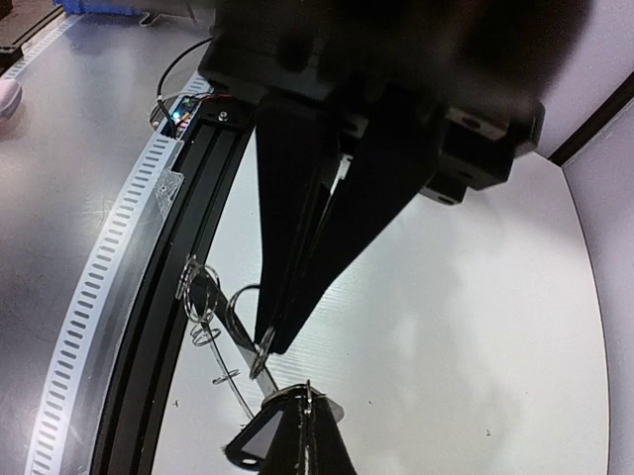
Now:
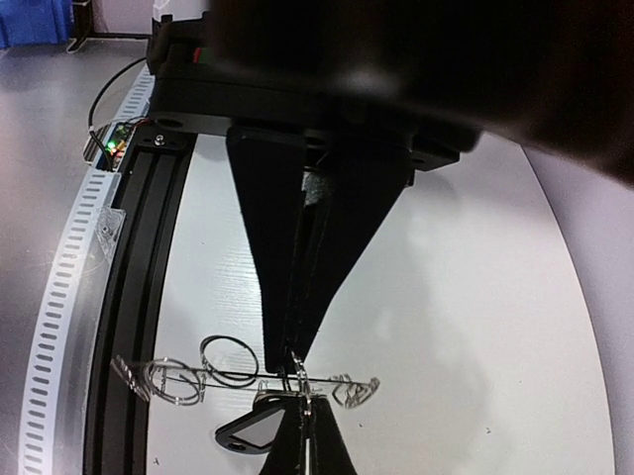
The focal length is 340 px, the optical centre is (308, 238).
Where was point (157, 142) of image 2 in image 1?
[220, 118]
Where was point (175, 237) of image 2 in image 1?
[227, 206]
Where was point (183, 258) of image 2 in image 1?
[232, 225]
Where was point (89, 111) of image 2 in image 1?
[159, 81]
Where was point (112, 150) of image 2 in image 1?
[176, 120]
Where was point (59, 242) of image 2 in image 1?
[119, 195]
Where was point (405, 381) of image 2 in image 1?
[419, 371]
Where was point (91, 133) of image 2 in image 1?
[159, 101]
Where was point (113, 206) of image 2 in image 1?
[173, 169]
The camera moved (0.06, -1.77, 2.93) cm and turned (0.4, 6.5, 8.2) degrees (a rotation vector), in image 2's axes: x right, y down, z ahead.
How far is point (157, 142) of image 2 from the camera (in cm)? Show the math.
Same point in image 1: (220, 118)
Lens distortion: too large to triangulate
Depth ≈ 39.6 cm
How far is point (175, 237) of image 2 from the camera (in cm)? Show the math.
Same point in image 1: (227, 206)
Lens distortion: too large to triangulate
Depth ≈ 34.5 cm
